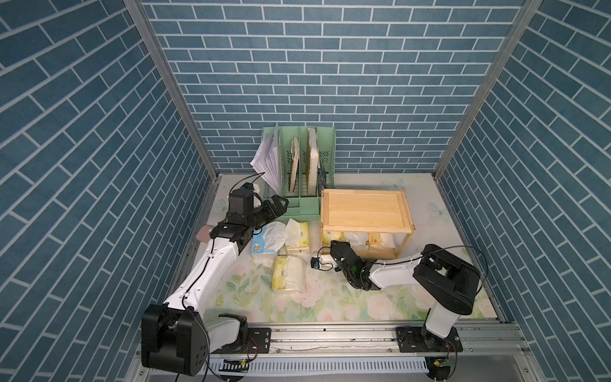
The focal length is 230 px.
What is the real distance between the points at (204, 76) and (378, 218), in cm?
83.1
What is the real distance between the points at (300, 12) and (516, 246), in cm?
103.7
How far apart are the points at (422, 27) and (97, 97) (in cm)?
97.0
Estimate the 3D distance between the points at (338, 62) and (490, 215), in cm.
81.2
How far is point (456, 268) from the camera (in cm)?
49.7
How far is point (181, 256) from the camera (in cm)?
98.5
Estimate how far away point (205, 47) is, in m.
0.813
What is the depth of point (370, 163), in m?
1.231
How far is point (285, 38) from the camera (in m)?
0.790
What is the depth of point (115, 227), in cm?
64.8
